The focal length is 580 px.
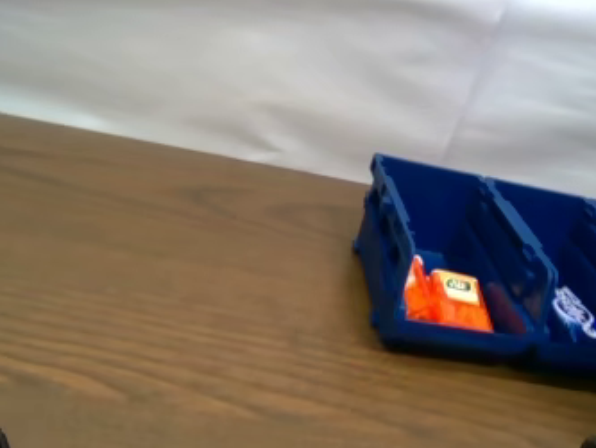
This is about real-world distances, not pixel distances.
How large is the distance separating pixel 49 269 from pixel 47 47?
27.2cm

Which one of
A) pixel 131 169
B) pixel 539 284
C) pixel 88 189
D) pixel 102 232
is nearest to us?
pixel 539 284

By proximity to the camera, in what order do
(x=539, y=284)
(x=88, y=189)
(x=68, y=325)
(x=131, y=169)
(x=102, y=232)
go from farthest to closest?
(x=131, y=169) → (x=88, y=189) → (x=102, y=232) → (x=539, y=284) → (x=68, y=325)

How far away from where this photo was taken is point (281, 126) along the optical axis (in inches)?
23.28

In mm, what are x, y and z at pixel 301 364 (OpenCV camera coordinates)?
(2, 89, 364)

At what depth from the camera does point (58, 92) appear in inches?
22.68

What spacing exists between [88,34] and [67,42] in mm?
23

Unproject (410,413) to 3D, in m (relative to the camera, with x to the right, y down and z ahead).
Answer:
(0.069, 0.115, 0.349)

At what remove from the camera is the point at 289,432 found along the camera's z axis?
12.36 inches

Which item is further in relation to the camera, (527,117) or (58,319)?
(527,117)

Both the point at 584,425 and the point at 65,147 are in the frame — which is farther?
the point at 65,147

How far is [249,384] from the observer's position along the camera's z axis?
1.113 feet

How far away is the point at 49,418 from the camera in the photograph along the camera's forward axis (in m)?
0.285

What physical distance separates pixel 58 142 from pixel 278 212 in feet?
0.739

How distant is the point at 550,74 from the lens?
57.4 cm

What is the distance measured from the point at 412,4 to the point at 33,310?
0.412 m

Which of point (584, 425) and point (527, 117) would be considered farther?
point (527, 117)

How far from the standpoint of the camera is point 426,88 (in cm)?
57.5

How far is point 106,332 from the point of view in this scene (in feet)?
1.142

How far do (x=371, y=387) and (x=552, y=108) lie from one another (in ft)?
1.239

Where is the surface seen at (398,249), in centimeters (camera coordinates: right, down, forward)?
(6.9, 1.8, 40.5)

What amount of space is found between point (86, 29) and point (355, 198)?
30.6 centimetres

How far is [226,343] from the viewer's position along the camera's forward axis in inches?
14.38
